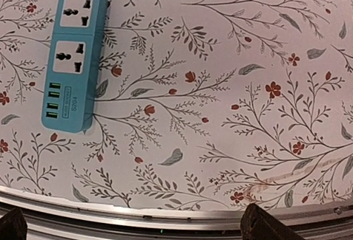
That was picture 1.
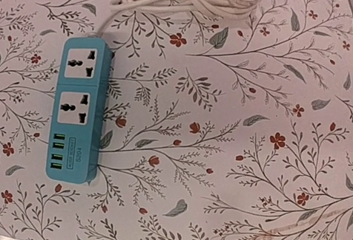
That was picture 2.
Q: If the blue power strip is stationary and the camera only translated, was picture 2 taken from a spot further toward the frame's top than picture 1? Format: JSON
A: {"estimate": "yes"}
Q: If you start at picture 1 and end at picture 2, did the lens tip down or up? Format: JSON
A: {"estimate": "up"}
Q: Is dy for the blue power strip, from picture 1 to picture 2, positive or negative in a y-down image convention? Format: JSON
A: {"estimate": "positive"}
